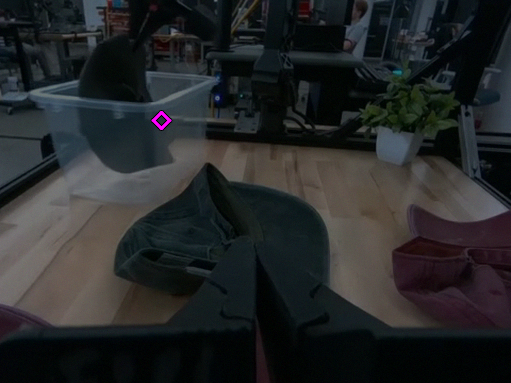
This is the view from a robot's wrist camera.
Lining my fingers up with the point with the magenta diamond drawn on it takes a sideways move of nine centimetres left.
